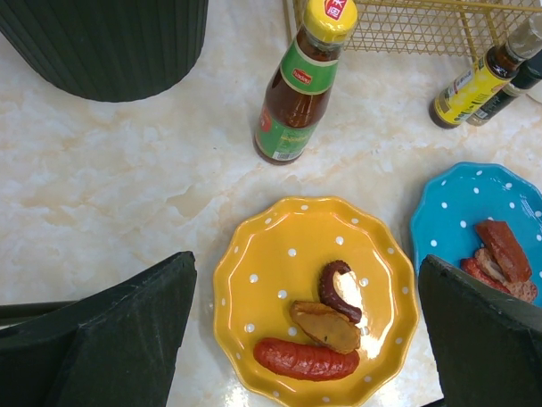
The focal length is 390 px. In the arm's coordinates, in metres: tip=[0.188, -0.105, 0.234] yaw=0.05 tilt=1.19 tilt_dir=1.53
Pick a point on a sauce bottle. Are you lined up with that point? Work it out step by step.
Sauce bottle: pixel (298, 91)
Going straight down, the gripper lands at: (250, 305)
Gap right in the picture ~ 0.017 m
Gap up in the picture ~ 0.145 m
Picture right, in the arm's axes = (cos(yaw), sin(yaw)) = (cos(0.05), sin(0.05)) = (0.999, 0.050)
Picture up, in the arm's axes = (-sin(yaw), cos(yaw)) = (-0.050, 0.999)
Move = gap right * picture right + gap up * picture up = 0.017 * (0.999, 0.050) + 0.145 * (-0.050, 0.999) = (0.010, 0.146) m
Goal = tip + move = (0.188, -0.105) + (0.010, 0.146) = (0.198, 0.041) m
Length of the move = sqrt(0.010**2 + 0.146**2) = 0.146 m
Lined up (within 0.02 m)? 0.146 >= 0.02, so no
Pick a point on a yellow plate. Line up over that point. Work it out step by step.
Yellow plate: pixel (311, 231)
Going straight down, the gripper lands at: (250, 305)
Gap right in the picture ~ 0.057 m
Gap up in the picture ~ 0.073 m
Picture right, in the arm's axes = (cos(yaw), sin(yaw)) = (cos(0.05), sin(0.05)) = (0.999, 0.050)
Picture up, in the arm's axes = (-sin(yaw), cos(yaw)) = (-0.050, 0.999)
Move = gap right * picture right + gap up * picture up = 0.057 * (0.999, 0.050) + 0.073 * (-0.050, 0.999) = (0.053, 0.076) m
Goal = tip + move = (0.188, -0.105) + (0.053, 0.076) = (0.241, -0.029) m
Length of the move = sqrt(0.053**2 + 0.076**2) = 0.093 m
Lined up before moving (within 0.02 m)? 0.093 >= 0.02, so no
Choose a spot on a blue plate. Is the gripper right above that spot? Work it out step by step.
Blue plate: pixel (479, 192)
Going straight down, the gripper lands at: (250, 305)
Gap right in the picture ~ 0.256 m
Gap up in the picture ~ 0.132 m
Picture right, in the arm's axes = (cos(yaw), sin(yaw)) = (cos(0.05), sin(0.05)) = (0.999, 0.050)
Picture up, in the arm's axes = (-sin(yaw), cos(yaw)) = (-0.050, 0.999)
Move = gap right * picture right + gap up * picture up = 0.256 * (0.999, 0.050) + 0.132 * (-0.050, 0.999) = (0.249, 0.145) m
Goal = tip + move = (0.188, -0.105) + (0.249, 0.145) = (0.437, 0.040) m
Length of the move = sqrt(0.249**2 + 0.145**2) = 0.288 m
Lined up (within 0.02 m)? 0.288 >= 0.02, so no
